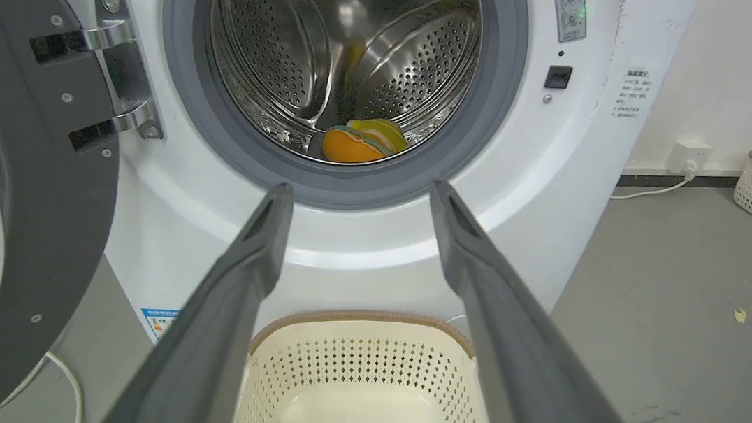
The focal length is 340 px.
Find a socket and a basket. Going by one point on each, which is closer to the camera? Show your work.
Socket: pixel (694, 151), depth ~ 93.9 cm
Basket: pixel (355, 371), depth ~ 52.3 cm
Comparison: 52.3 < 93.9
Closer to the camera: basket
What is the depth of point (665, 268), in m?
0.759
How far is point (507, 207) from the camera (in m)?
0.399
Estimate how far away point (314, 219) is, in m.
0.427
